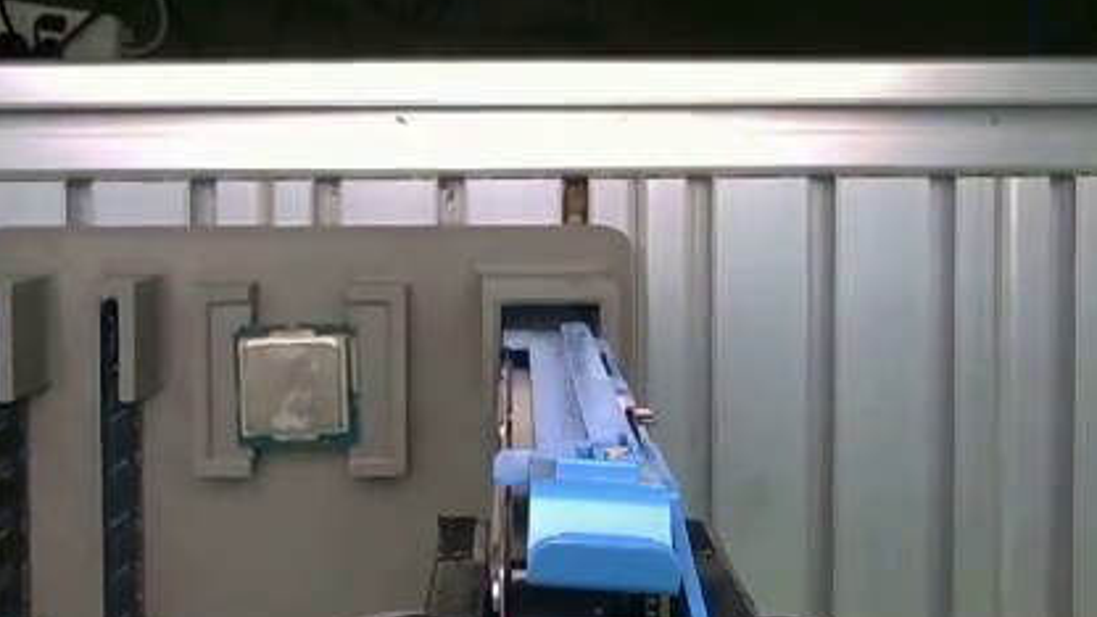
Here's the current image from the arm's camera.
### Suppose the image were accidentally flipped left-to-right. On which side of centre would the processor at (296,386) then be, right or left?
Right.

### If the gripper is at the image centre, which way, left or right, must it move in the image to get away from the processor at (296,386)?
Right.

